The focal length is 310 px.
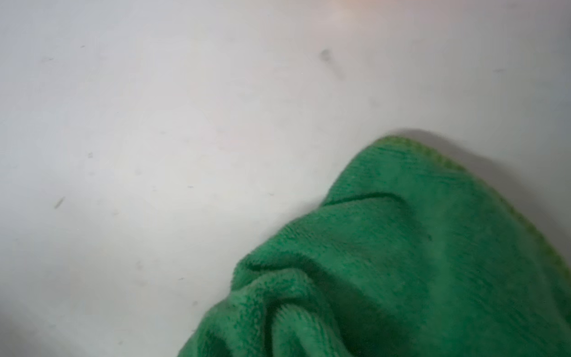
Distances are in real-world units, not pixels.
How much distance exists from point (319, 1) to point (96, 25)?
0.135 meters

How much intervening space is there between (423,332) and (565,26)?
0.369 feet

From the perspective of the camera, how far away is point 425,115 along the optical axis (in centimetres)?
12.5

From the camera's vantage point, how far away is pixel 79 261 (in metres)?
0.138

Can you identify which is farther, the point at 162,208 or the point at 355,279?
the point at 162,208

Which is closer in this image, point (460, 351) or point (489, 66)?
point (460, 351)

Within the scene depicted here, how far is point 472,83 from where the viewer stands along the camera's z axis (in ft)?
0.412

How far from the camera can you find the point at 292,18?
15.0 cm

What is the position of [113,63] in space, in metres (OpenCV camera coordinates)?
(-0.099, -0.061, 0.169)

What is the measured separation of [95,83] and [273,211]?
0.425ft

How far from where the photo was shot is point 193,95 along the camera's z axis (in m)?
0.150

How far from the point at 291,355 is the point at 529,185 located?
9.5 cm

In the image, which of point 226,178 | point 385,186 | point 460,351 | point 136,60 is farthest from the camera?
point 136,60

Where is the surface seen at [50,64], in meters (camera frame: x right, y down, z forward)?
(-0.150, -0.068, 0.182)

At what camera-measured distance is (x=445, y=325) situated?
8.7 centimetres

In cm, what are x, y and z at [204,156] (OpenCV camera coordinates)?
(-3.8, -0.9, 13.9)

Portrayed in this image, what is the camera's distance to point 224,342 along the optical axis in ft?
0.257

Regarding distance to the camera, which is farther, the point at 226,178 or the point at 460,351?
the point at 226,178

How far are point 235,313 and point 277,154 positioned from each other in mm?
68

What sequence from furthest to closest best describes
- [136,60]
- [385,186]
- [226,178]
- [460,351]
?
[136,60], [226,178], [385,186], [460,351]

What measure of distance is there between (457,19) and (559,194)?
0.230 feet

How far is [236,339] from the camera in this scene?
7.7cm

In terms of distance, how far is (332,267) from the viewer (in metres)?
0.098
